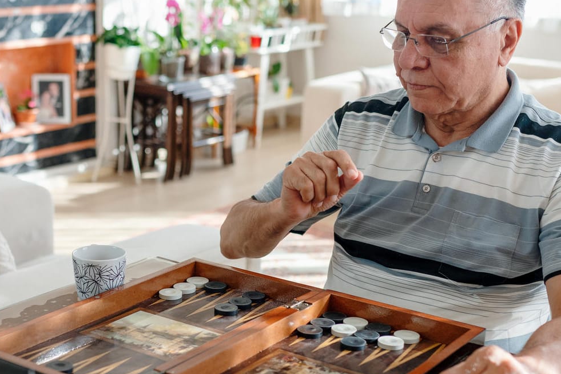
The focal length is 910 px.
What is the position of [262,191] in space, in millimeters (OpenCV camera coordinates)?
(-35, 9, 1754)

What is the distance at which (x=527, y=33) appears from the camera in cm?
571

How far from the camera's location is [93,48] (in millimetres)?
4947

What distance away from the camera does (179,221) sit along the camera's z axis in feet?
13.8

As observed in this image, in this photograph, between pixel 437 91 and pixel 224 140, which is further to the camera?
pixel 224 140

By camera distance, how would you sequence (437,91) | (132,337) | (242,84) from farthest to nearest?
(242,84), (437,91), (132,337)

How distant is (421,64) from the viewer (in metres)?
1.62

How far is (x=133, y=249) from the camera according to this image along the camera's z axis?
2095 millimetres

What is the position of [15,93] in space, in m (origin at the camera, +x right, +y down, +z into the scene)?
(-1.41, -0.50, 4.80)

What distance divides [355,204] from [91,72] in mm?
3482

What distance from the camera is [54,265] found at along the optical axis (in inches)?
74.5

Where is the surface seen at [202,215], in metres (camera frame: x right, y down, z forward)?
(-0.37, 0.14, 4.31)

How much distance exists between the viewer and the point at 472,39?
1606 millimetres

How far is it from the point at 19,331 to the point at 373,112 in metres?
0.92

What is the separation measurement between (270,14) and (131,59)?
147 centimetres

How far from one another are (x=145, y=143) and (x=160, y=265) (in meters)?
3.57

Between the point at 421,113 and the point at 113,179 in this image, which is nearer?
the point at 421,113

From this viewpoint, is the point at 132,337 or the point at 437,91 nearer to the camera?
the point at 132,337

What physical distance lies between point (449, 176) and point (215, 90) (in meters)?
3.51

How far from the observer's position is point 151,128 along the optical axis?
510 centimetres

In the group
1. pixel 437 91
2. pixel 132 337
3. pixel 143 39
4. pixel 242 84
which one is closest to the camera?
pixel 132 337

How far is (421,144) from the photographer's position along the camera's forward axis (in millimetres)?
1723

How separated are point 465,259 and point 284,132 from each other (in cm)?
484
